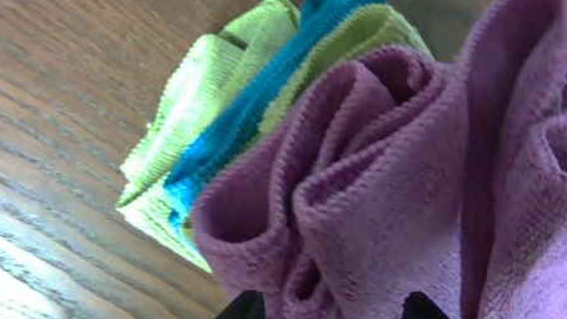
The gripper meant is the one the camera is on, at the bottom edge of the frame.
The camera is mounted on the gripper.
To line up with the cloth at (228,55), the gripper must shift left.
To point straight at the cloth at (228,55), the robot's hand shifts in its camera picture up.
The along-axis distance from the fingertips to the cloth at (228,55) works out to 10.8 cm.
